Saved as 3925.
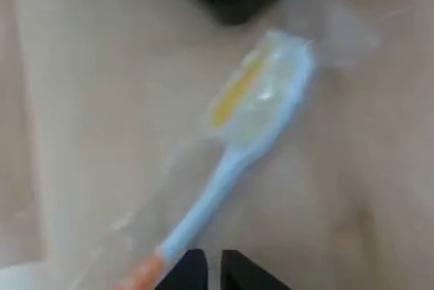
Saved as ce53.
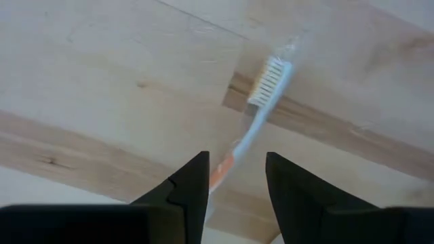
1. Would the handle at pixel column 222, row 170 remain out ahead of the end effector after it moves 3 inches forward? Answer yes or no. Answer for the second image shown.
no
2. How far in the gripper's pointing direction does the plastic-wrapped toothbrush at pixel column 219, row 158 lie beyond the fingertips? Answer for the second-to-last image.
For the fingertips to be even with the plastic-wrapped toothbrush at pixel column 219, row 158, the arm must advance 0.6 inches.
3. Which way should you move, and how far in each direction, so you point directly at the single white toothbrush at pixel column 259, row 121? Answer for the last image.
Lining the jaws up with the single white toothbrush at pixel column 259, row 121 requires a translation of 0.7 inches to the right and 0.3 inches up.
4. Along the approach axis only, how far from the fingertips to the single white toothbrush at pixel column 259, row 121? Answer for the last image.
Looking down the gripper's axis, the fingertips are behind the single white toothbrush at pixel column 259, row 121 by 1.4 inches.
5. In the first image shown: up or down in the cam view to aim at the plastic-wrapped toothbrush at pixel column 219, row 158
To line up on the plastic-wrapped toothbrush at pixel column 219, row 158, the camera view shows the gripper should go up.
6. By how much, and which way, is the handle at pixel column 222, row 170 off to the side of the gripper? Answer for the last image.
To line the gripper up with the handle at pixel column 222, row 170, it needs to move 0.3 inches to the left.
